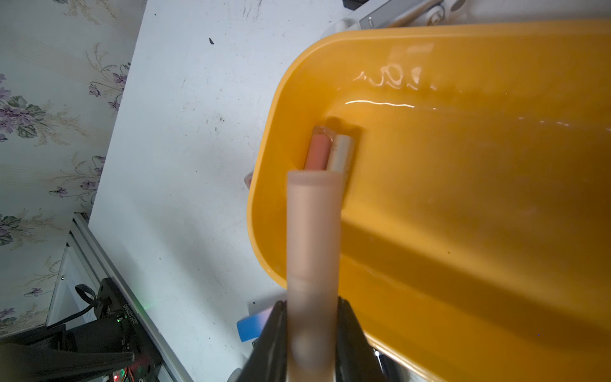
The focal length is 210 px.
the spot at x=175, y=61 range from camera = 0.339 meters
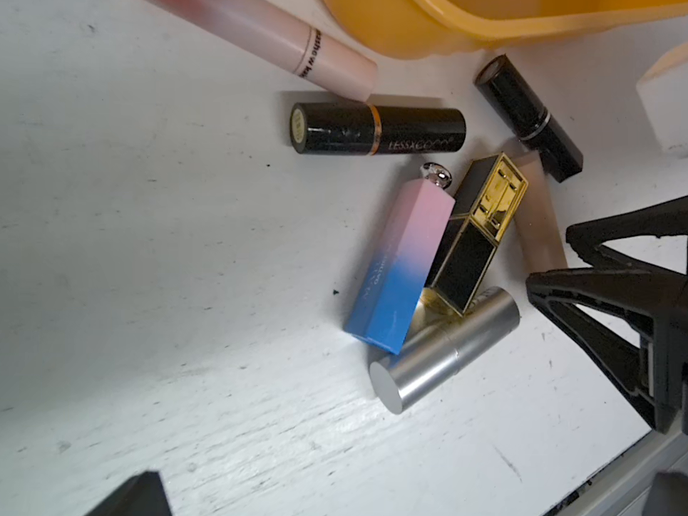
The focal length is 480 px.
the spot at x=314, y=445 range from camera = 0.202 meters
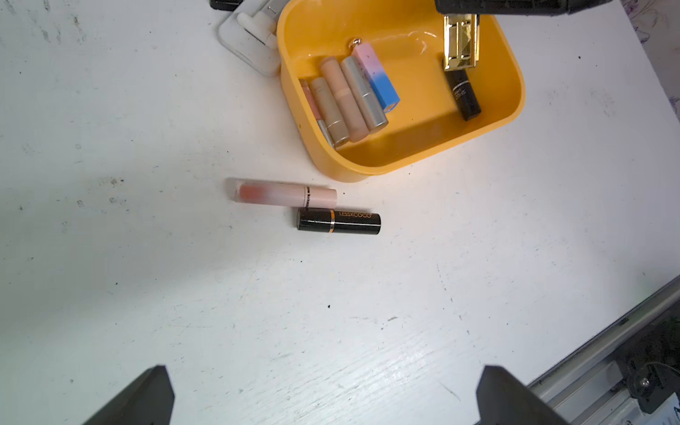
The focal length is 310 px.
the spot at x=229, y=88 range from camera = 0.291 meters
